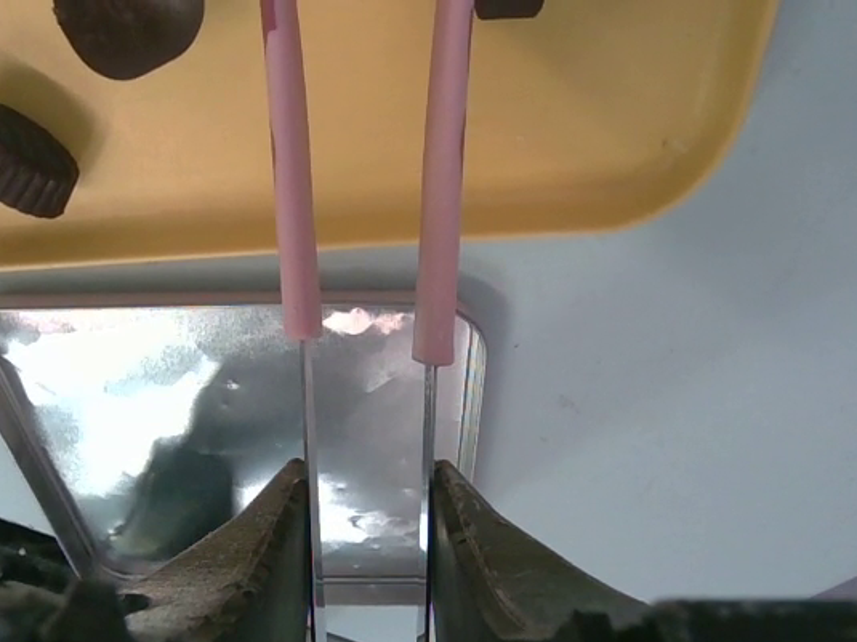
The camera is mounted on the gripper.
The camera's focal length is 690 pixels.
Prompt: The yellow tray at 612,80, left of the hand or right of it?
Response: right

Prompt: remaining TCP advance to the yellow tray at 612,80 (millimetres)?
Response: 98

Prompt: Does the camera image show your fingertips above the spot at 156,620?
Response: yes

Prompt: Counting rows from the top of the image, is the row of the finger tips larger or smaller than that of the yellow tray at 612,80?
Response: larger

